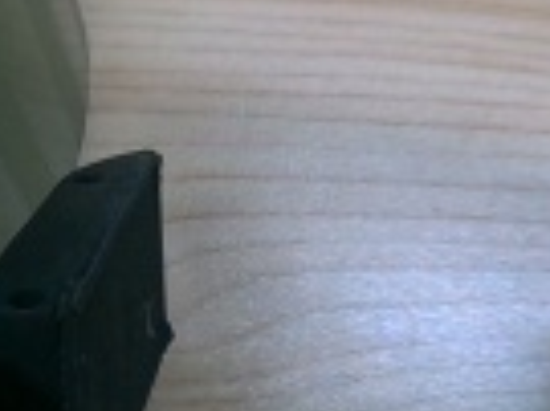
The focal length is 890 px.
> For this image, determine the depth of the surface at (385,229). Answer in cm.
Roughly 13.1 centimetres.
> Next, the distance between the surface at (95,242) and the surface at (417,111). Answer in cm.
Roughly 7.4 centimetres.
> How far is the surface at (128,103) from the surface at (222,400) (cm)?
Roughly 5.3 centimetres.
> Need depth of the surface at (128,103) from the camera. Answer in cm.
Roughly 14.7 centimetres.
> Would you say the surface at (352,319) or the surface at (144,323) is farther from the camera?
The surface at (352,319).
